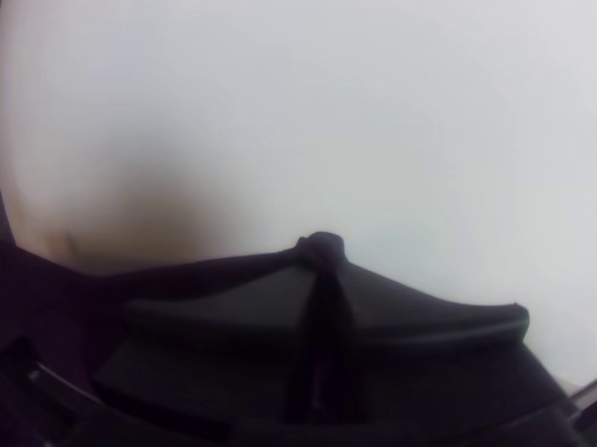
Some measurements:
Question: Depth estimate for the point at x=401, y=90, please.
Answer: It's roughly 22.4 centimetres from the lens.

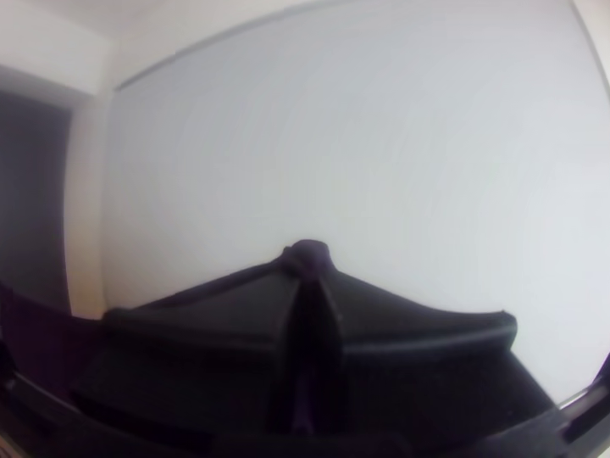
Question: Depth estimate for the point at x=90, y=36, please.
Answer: It's roughly 97.4 centimetres from the lens.

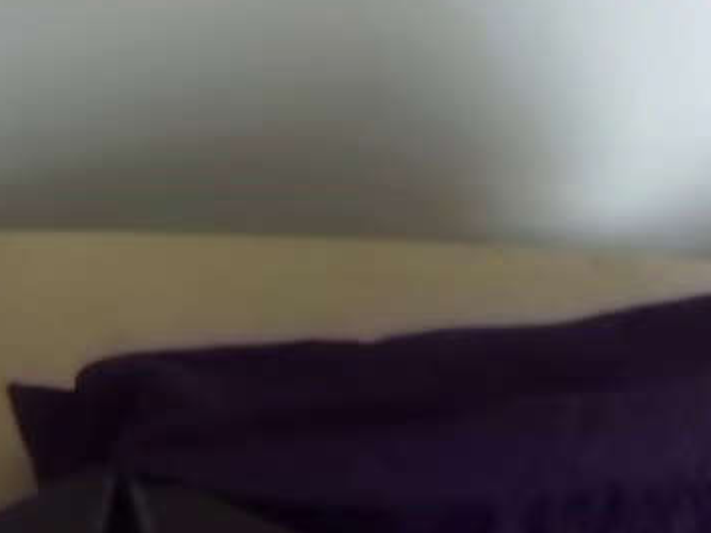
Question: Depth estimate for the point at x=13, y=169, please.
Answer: It's roughly 36.1 centimetres from the lens.

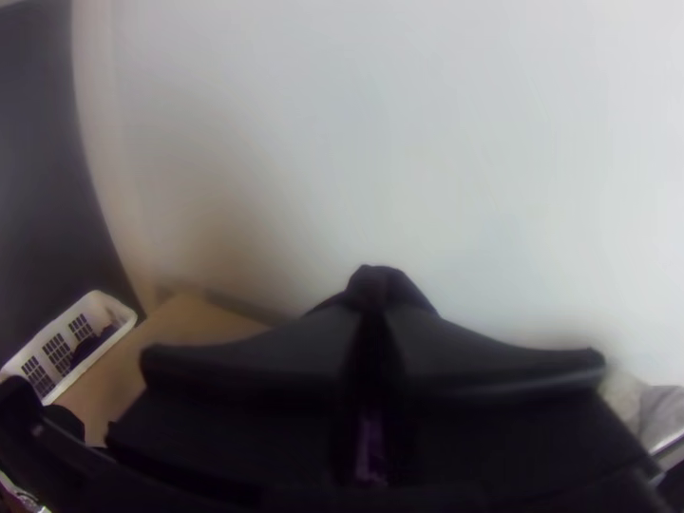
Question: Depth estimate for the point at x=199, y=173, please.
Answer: It's roughly 76.7 centimetres from the lens.

